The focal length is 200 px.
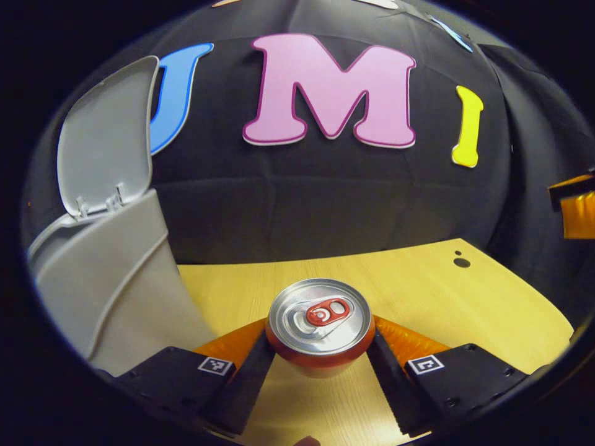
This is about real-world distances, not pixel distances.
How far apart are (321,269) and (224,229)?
263 mm

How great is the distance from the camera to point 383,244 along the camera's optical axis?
528 mm

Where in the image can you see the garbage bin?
(110, 291)

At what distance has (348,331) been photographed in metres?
0.094

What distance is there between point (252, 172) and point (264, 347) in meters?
0.347

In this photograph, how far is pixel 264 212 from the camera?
43.0 cm

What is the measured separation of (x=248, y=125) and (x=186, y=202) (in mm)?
224

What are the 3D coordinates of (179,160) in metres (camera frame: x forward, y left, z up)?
(0.338, 0.247, 0.146)

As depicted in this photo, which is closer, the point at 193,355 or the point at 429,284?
the point at 193,355

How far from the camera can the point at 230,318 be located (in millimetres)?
335

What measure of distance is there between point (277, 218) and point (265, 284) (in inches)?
6.89

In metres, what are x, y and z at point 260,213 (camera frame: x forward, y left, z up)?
(0.428, 0.081, 0.024)

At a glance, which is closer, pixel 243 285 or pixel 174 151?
pixel 174 151

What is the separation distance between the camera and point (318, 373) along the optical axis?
10.1 cm

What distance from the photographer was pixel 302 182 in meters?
0.399

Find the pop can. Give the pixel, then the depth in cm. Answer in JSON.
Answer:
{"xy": [321, 325], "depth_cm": 9.5}

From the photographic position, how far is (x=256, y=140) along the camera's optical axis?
338 millimetres

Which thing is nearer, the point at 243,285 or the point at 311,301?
the point at 311,301

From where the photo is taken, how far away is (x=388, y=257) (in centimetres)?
50.6
